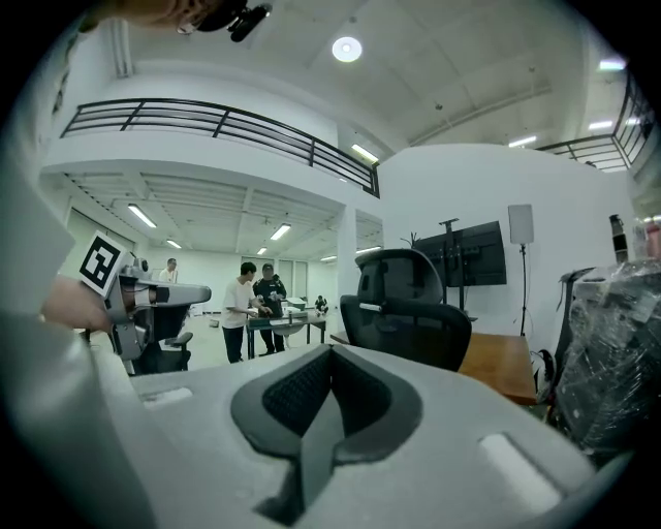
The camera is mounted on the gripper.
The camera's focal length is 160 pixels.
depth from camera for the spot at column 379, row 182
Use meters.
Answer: Roughly 3.029 m.
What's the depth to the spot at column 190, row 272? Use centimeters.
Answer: Close to 464.4 cm.
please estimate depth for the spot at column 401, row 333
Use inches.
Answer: Estimated at 16.1 in.
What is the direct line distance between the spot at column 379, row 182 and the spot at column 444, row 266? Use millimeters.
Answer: 2277 mm
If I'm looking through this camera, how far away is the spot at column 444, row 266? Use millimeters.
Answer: Somewhere near 1643 mm.
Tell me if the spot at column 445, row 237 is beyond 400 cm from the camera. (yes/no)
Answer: no
